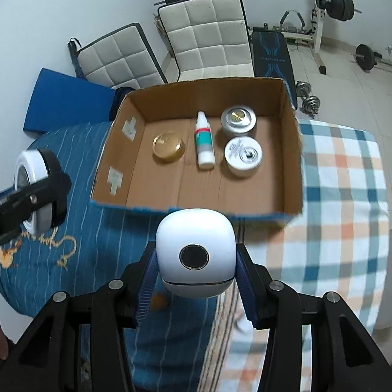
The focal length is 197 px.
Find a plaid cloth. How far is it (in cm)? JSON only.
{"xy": [344, 178], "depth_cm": 31.4}
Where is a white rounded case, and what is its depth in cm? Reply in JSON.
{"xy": [195, 254], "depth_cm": 10.3}
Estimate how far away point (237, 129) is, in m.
0.342
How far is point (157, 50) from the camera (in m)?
1.448
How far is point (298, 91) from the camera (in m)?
1.122
